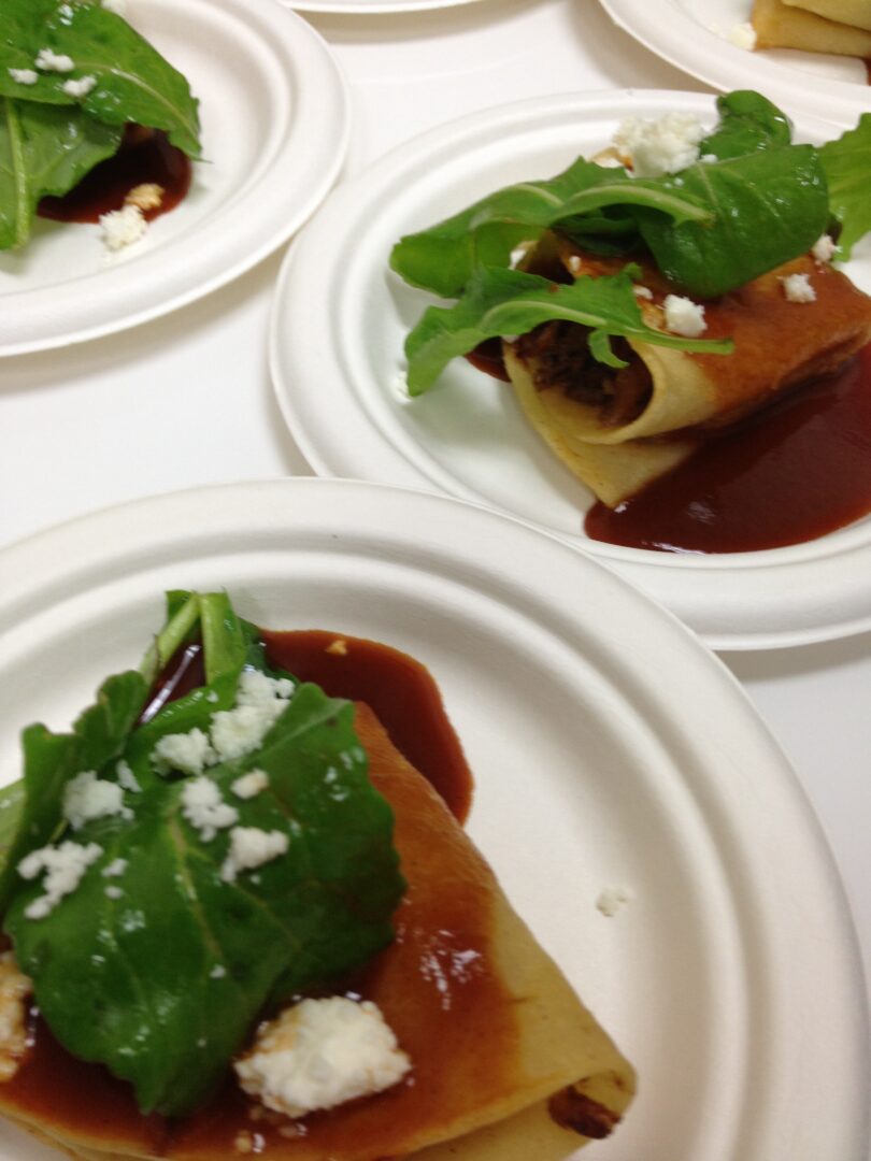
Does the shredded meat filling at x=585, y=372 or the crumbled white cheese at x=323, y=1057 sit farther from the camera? shredded meat filling
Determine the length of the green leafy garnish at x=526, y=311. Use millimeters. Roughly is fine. 67
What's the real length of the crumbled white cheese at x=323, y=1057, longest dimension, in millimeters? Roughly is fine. 25
